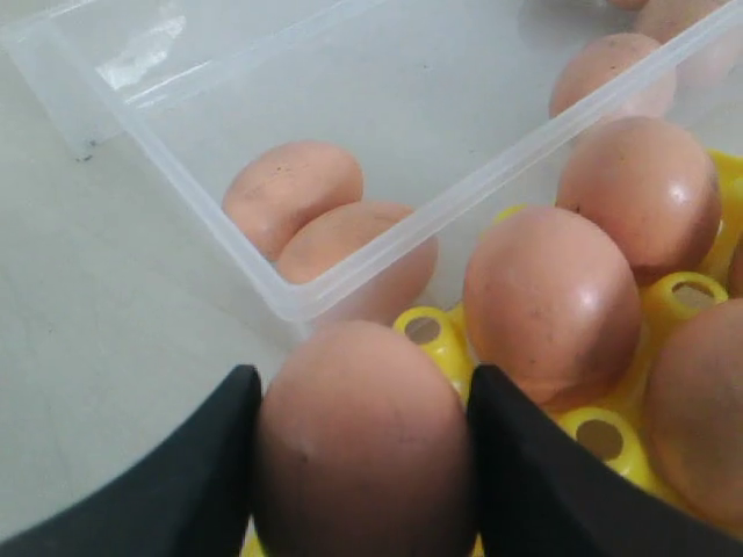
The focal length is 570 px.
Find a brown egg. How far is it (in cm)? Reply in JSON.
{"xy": [362, 469], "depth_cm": 8.9}
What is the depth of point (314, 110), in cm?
30.9
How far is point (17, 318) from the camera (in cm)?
24.8
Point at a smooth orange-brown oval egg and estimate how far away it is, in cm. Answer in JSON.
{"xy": [692, 405], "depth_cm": 13.0}
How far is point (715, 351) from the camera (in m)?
0.129
